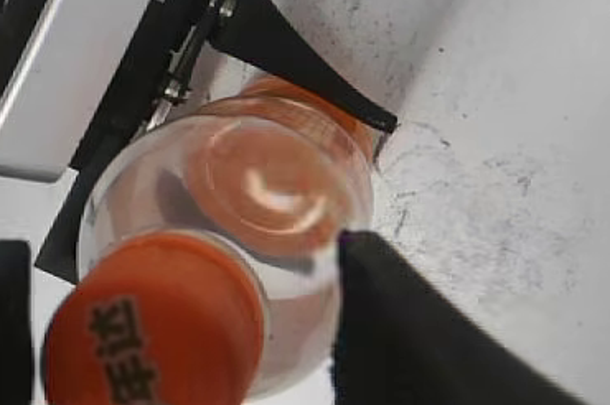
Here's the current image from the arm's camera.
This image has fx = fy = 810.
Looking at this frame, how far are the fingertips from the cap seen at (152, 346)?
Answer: I'd put it at 24 mm.
